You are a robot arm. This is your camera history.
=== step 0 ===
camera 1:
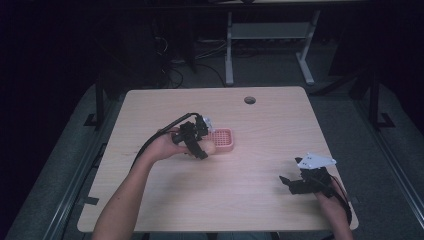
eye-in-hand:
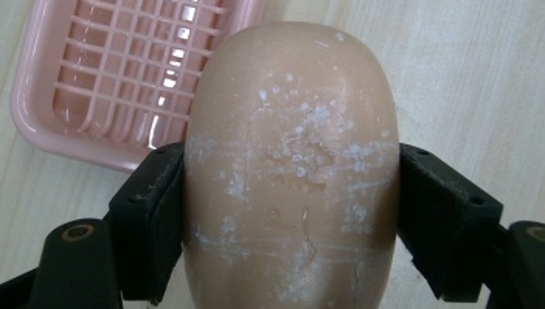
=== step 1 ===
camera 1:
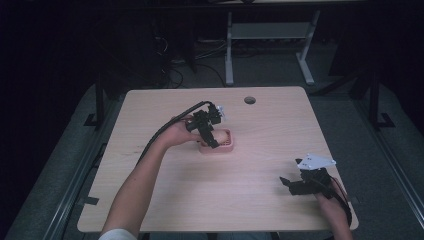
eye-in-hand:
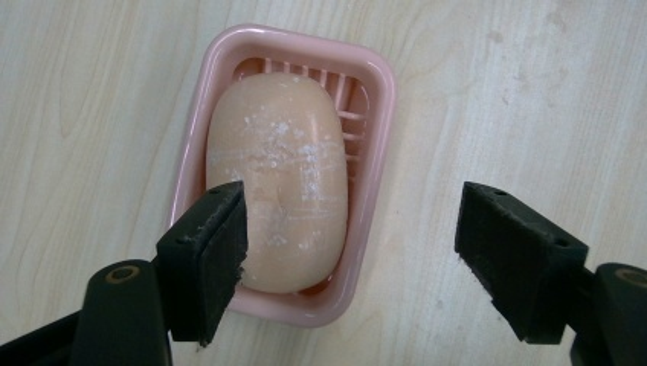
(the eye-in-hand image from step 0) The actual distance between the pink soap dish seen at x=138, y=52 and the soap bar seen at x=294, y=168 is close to 4 inches.
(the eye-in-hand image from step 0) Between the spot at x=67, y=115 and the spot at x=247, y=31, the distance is 4 inches.
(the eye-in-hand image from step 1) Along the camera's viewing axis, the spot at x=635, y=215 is 7 inches out.
